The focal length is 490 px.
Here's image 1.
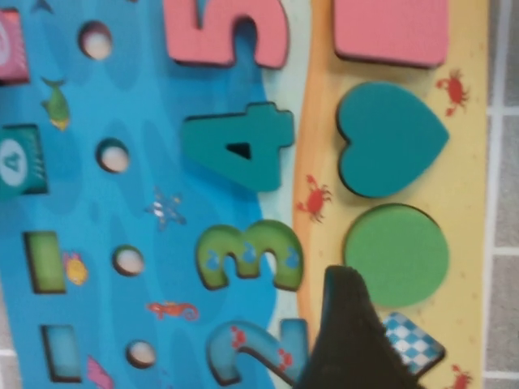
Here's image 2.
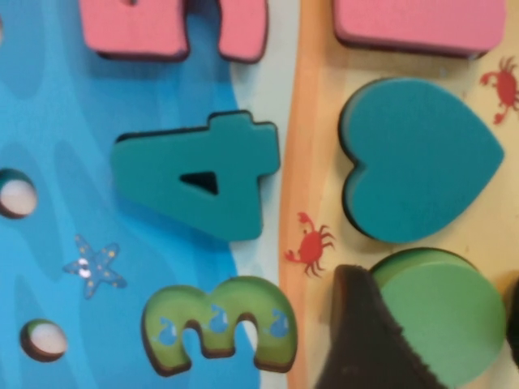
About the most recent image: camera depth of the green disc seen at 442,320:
12 cm
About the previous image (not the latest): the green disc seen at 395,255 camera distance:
17 cm
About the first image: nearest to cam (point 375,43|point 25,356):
Point 375,43
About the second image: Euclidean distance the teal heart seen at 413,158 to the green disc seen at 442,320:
4 cm
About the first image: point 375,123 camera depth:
16 cm
